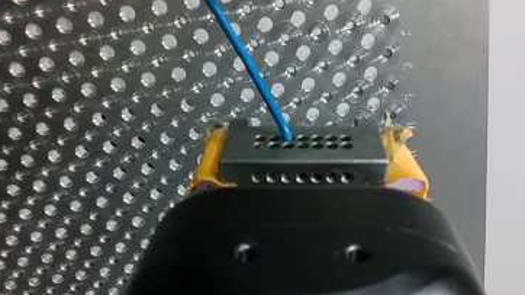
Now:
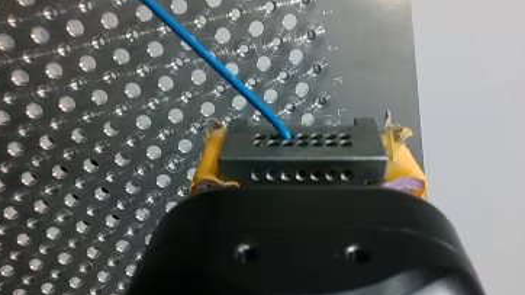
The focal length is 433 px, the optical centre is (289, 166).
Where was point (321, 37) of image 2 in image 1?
[394, 22]
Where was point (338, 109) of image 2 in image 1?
[405, 94]
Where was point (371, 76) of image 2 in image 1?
[442, 62]
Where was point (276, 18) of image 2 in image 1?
[351, 2]
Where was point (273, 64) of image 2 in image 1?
[344, 48]
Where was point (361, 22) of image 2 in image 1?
[437, 8]
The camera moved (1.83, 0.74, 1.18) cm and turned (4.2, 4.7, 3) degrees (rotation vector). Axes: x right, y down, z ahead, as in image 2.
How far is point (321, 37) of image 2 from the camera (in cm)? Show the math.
Same point in image 1: (394, 22)
Lens distortion: small
Corrected for the turn = (394, 22) rotated by (-4.2, -4.7, -3) degrees = (349, 54)
Shift in x = 349 - 321 = 28 px
Pixels from centre = 349 - 289 = 60 px
Depth = (focal length · move right - pixels from centre · move ahead) / shift = (433 · 1.83 - 60 · 1.18) / 28 = (792.39 - 70.8) / 28 = 721.59 / 28 = 25.8 cm
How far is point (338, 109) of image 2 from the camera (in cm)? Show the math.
Same point in image 1: (405, 94)
Lens distortion: small
Corrected for the turn = (405, 94) rotated by (-4.2, -4.7, -3) degrees = (364, 122)
Shift in x = 364 - 338 = 26 px
Pixels from centre = 364 - 289 = 75 px
Depth = (focal length · move right - pixels from centre · move ahead) / shift = (433 · 1.83 - 75 · 1.18) / 26 = (792.39 - 88.5) / 26 = 703.89 / 26 = 27.1 cm
